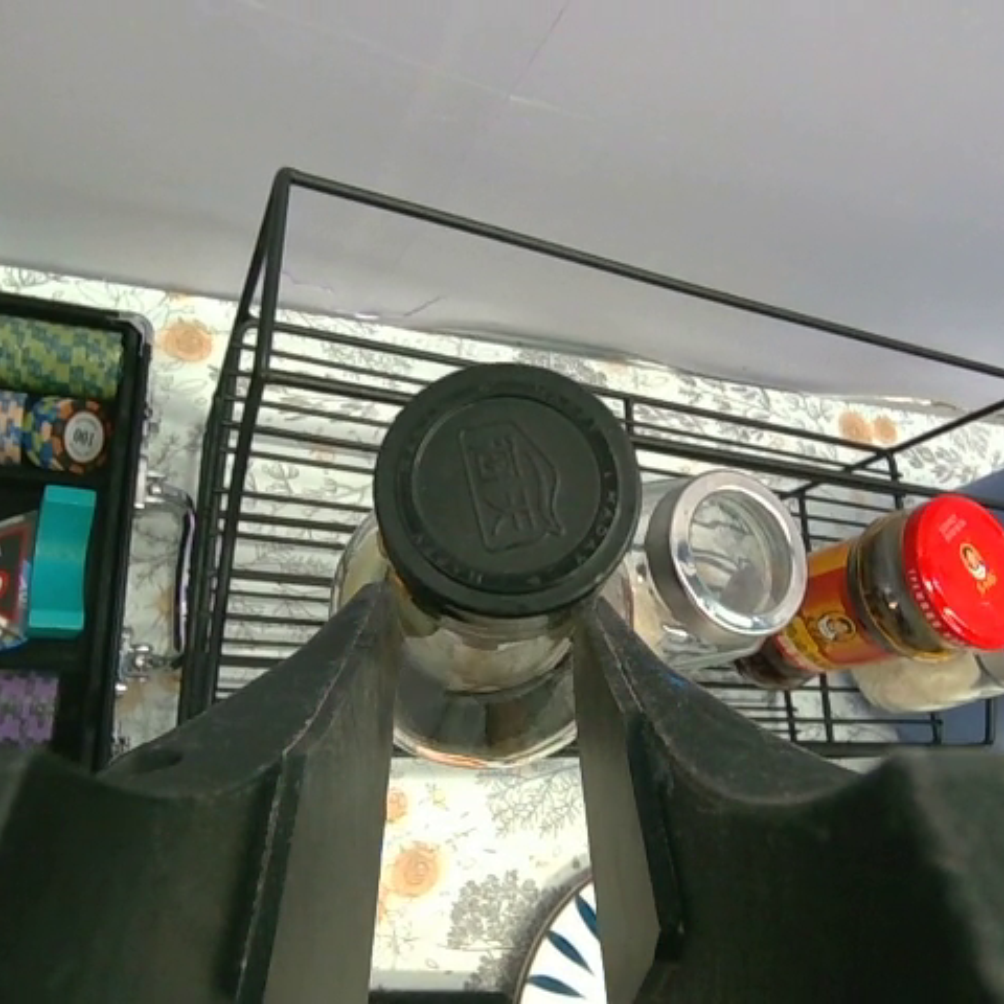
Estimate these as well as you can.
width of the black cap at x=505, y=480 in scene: 33 mm.
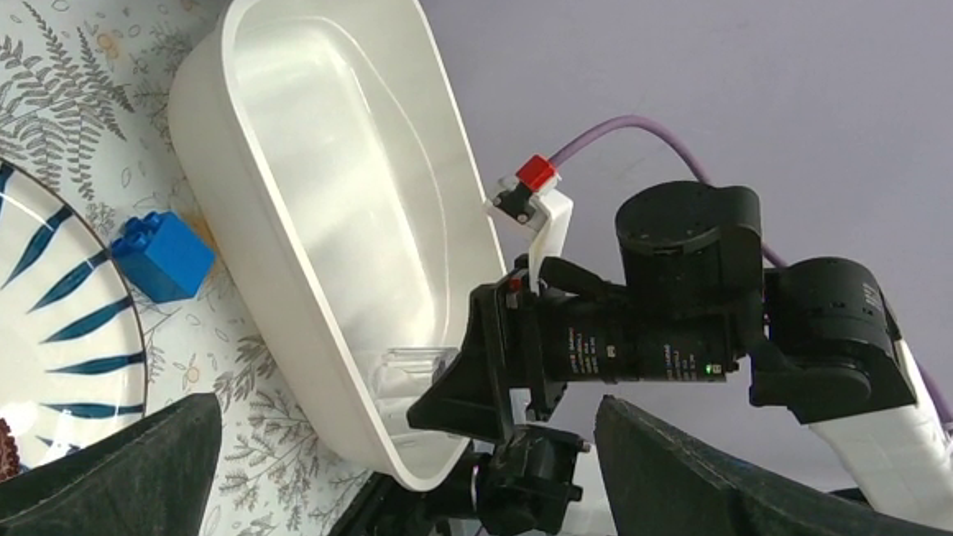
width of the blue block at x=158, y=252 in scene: 52 mm.
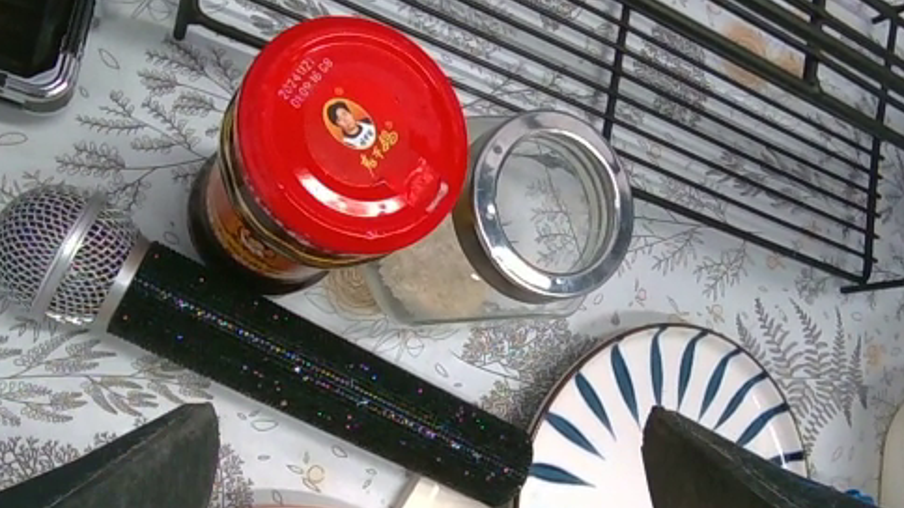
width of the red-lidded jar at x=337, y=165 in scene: 63 mm.
